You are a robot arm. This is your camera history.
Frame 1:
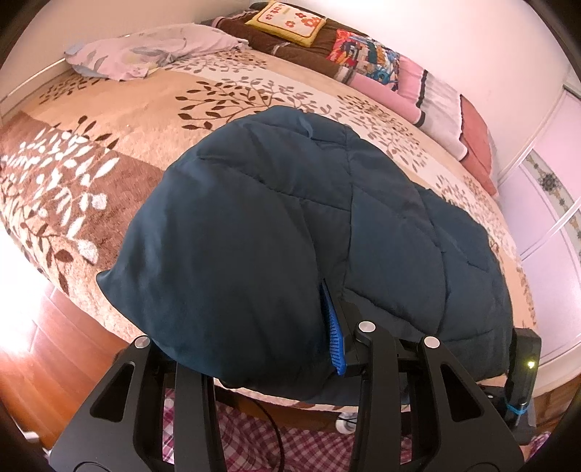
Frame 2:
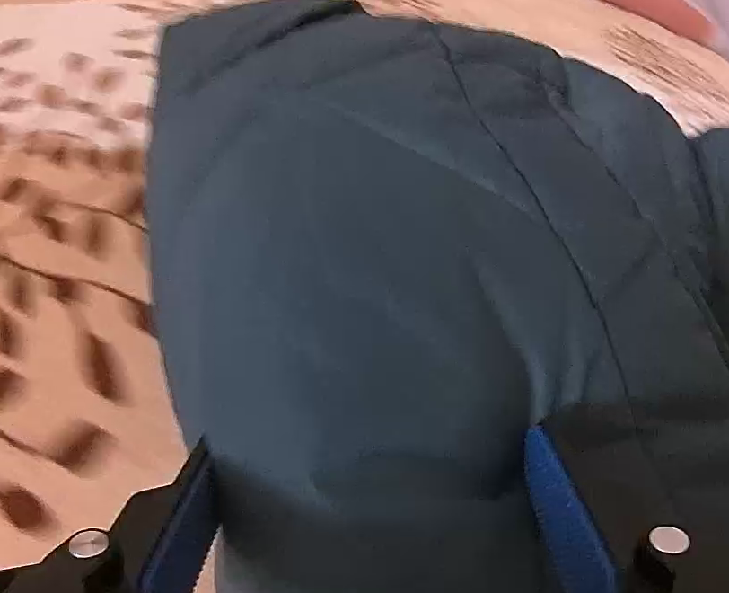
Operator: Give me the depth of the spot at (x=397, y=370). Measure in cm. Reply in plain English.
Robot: The spot at (x=397, y=370) is at a depth of 11.3 centimetres.
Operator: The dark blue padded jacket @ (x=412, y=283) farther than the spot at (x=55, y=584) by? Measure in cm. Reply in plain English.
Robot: The additional distance from the camera to the dark blue padded jacket @ (x=412, y=283), beyond the spot at (x=55, y=584), is 6.3 centimetres.
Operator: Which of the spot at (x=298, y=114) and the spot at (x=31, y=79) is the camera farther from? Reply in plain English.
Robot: Of the spot at (x=298, y=114) and the spot at (x=31, y=79), the more remote from the camera is the spot at (x=31, y=79).
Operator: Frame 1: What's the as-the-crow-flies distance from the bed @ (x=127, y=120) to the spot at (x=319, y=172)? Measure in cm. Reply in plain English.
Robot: A straight line from the bed @ (x=127, y=120) to the spot at (x=319, y=172) would be 30.7 centimetres long.
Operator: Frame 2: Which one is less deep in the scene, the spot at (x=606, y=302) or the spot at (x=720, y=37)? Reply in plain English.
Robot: For the spot at (x=606, y=302) versus the spot at (x=720, y=37), closer to the camera is the spot at (x=606, y=302).
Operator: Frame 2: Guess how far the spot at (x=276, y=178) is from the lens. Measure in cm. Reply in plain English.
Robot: The depth of the spot at (x=276, y=178) is 14.1 centimetres.
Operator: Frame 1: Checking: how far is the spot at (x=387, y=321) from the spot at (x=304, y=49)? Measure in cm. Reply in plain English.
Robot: The spot at (x=387, y=321) and the spot at (x=304, y=49) are 110.8 centimetres apart.
